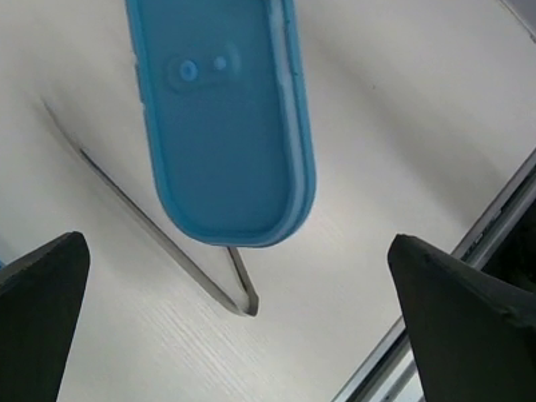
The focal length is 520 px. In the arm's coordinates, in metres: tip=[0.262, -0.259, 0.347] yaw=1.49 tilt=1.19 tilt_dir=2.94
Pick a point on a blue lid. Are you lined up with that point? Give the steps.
Blue lid: at (215, 44)
Going straight down, the gripper lands at: (135, 312)
Error right in the image ≈ 0.006 m
Error up in the image ≈ 0.111 m
Image right, in the arm's axes = (cos(yaw), sin(yaw)) = (cos(1.49), sin(1.49)) = (0.081, 0.997)
Image up, in the arm's axes = (-sin(yaw), cos(yaw)) = (-0.997, 0.081)
Move = error right * image right + error up * image up = 0.006 * (0.081, 0.997) + 0.111 * (-0.997, 0.081) = (-0.110, 0.015) m
Target = tip + move = (0.262, -0.259) + (-0.110, 0.015) = (0.152, -0.244) m
Distance to move = sqrt((-0.110)^2 + 0.015^2) = 0.111 m
Lined up (within 0.02 m)? 0.111 >= 0.02, so no
